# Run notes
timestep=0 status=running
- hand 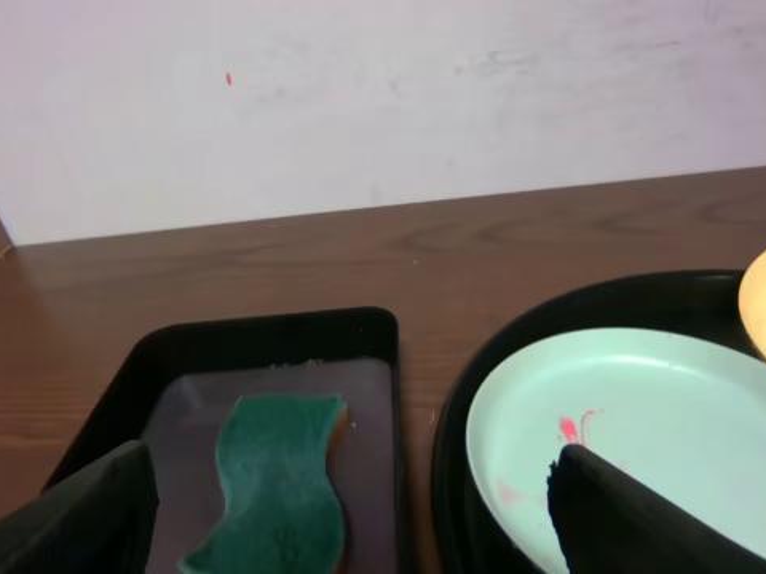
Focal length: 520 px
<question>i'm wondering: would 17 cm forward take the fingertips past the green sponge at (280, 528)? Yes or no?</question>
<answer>Yes</answer>
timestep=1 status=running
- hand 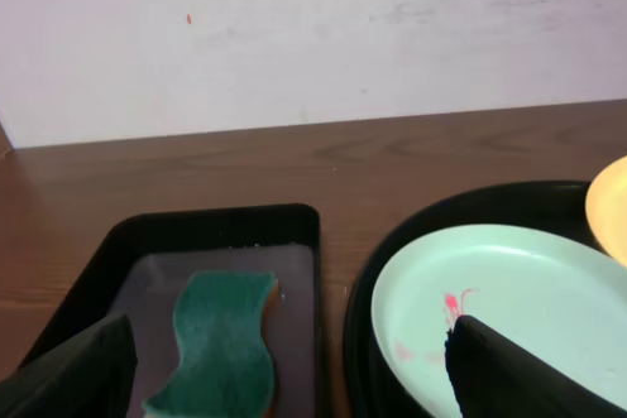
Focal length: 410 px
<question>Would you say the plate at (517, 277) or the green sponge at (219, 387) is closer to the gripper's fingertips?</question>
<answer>green sponge</answer>
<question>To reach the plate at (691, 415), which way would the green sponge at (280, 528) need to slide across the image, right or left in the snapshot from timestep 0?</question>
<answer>right</answer>
